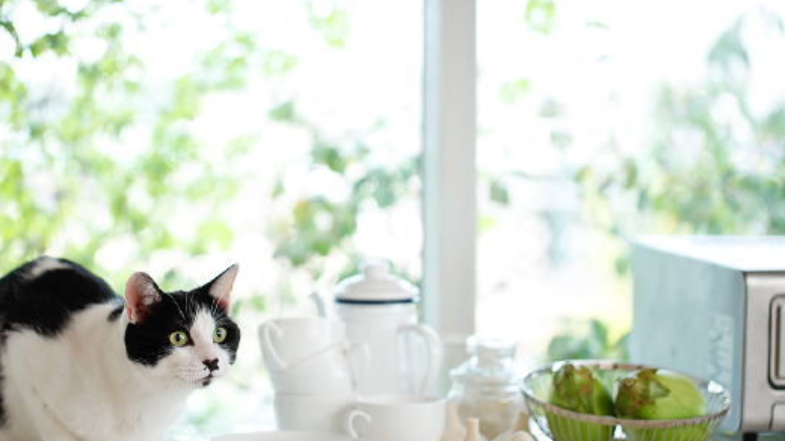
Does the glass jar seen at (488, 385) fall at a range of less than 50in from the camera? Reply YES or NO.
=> NO
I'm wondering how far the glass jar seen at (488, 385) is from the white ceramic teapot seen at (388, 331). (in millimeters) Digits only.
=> 134
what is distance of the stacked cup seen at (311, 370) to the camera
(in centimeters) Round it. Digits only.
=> 149
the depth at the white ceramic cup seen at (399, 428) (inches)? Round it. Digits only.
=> 57
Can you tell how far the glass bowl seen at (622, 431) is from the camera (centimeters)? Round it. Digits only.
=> 144
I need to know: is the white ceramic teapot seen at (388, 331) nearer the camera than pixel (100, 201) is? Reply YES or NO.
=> YES
